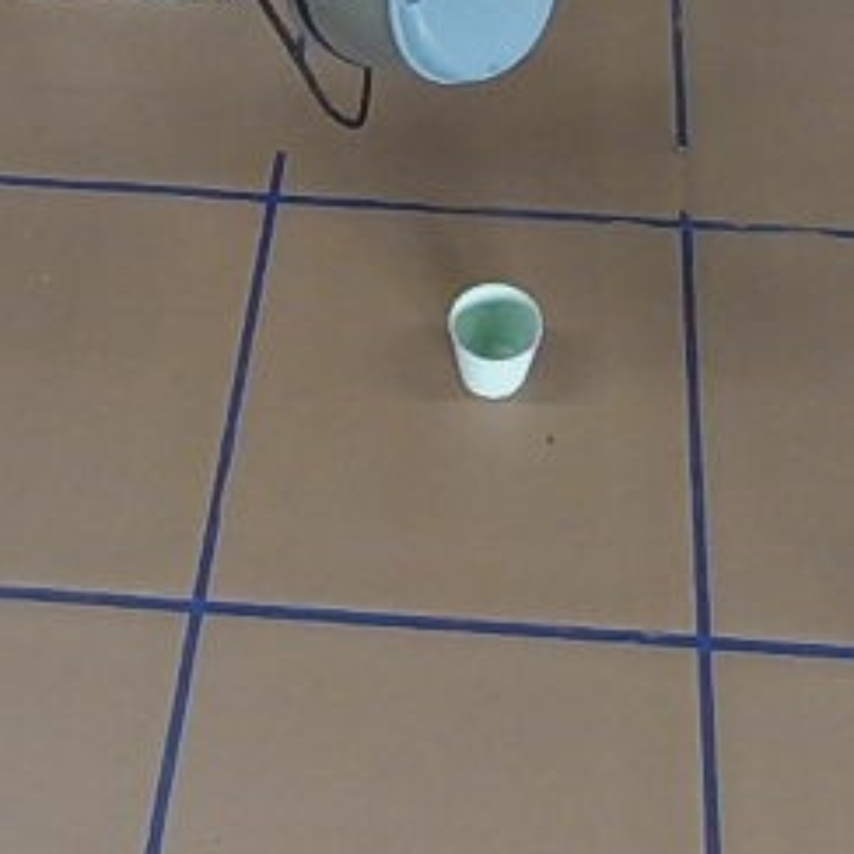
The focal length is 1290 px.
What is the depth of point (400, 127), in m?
1.303
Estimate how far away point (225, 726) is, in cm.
97.1
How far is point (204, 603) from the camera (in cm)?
102.3
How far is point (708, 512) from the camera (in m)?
1.065
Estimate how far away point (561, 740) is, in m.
0.963
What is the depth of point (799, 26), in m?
1.392
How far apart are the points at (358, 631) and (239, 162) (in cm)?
48.4
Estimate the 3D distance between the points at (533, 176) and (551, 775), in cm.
55.6
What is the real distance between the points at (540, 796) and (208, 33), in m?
0.828
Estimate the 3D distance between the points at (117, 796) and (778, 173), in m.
0.810
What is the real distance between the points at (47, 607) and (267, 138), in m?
0.500
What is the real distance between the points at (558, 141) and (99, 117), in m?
0.464
